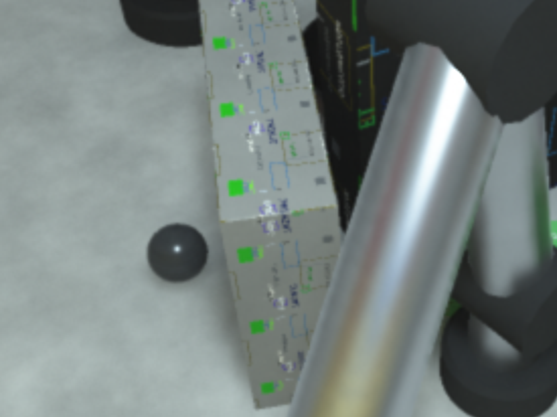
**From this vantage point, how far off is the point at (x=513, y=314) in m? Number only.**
0.49

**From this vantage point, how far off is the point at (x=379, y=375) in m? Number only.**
0.35

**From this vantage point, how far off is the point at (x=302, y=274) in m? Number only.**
0.51

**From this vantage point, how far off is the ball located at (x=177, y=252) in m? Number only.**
0.64

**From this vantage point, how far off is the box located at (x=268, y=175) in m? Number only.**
0.49

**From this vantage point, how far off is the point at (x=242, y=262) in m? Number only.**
0.49

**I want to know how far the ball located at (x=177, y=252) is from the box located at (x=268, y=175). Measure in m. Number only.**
0.17

